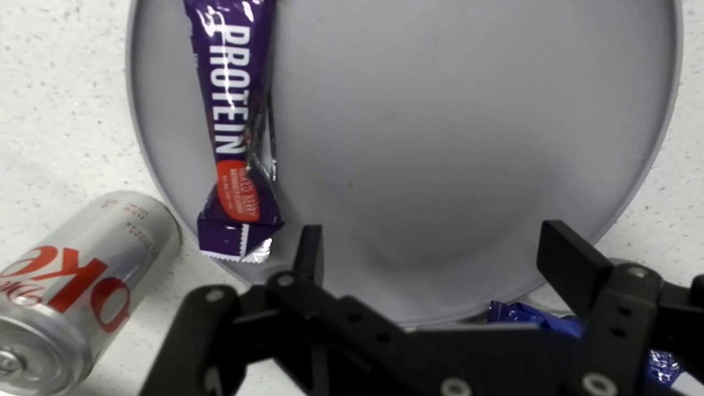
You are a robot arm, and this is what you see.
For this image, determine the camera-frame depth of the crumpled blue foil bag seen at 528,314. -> Looks like 24.3 cm.
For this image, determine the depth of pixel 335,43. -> Looks like 19.7 cm.
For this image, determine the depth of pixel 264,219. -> Looks like 20.8 cm.
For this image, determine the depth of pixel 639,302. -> Looks like 9.4 cm.
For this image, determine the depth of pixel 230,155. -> Looks like 18.6 cm.
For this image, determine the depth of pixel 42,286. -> Looks like 16.5 cm.
